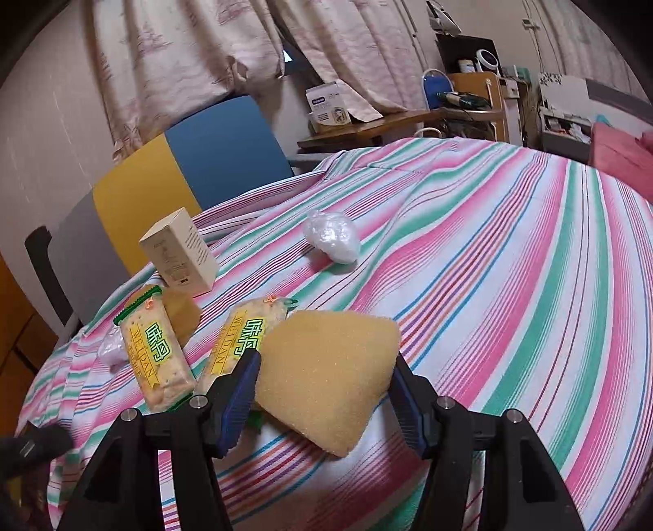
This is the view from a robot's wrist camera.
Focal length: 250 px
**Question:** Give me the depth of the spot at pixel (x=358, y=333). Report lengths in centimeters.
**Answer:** Approximately 11.1 cm.

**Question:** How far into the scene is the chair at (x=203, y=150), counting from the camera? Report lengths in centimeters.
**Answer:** Looks like 74.0 cm.

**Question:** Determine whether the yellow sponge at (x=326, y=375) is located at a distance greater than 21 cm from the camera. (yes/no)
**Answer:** No.

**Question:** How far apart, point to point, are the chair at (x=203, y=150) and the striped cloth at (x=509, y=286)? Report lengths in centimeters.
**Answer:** Roughly 95.1 cm.

